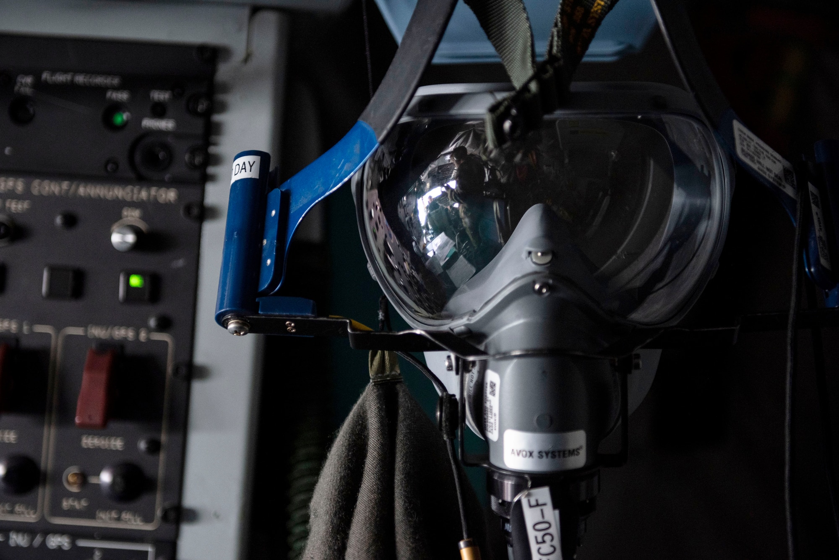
1. Find the true width of the blue stowage bracket at <276, 225>. Tell me briefly.
roughly 6.7 centimetres
2. Give me the longest visible dimension of the white printed label at <819, 226>. Tell me briefly.
Approximately 4.3 centimetres.
